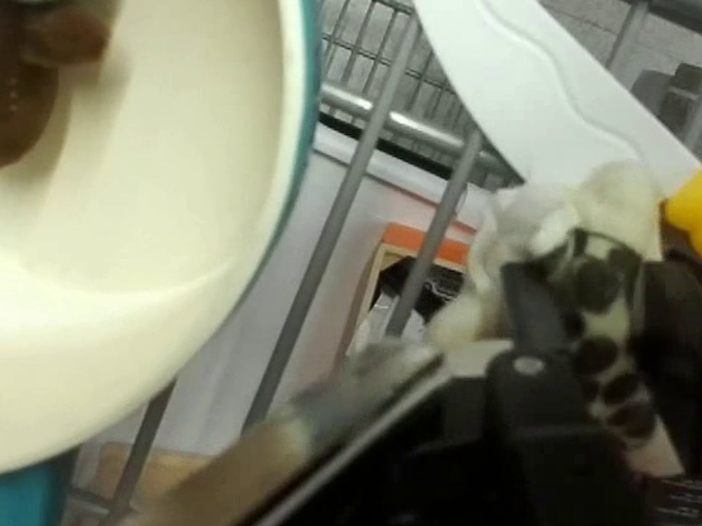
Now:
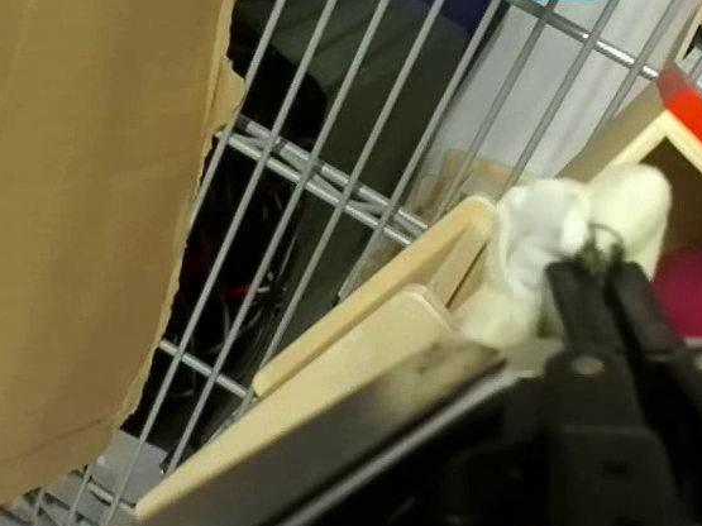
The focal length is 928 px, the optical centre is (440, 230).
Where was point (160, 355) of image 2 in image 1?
out of view
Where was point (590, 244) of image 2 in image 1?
moved
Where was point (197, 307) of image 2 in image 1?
out of view
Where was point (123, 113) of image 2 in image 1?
out of view
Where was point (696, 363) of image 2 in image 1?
on the gripper
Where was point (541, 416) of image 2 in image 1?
on the gripper
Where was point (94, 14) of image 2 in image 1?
out of view
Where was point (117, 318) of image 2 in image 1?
out of view
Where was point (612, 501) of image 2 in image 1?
on the gripper
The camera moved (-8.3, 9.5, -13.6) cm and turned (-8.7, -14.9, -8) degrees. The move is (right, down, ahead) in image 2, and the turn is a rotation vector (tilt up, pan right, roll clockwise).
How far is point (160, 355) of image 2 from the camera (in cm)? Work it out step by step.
Same point in image 1: out of view, so can't triangulate
Estimated depth: about 48.7 cm
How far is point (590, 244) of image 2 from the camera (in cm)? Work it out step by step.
Same point in image 1: it moved, so can't triangulate
Estimated depth: about 17.3 cm
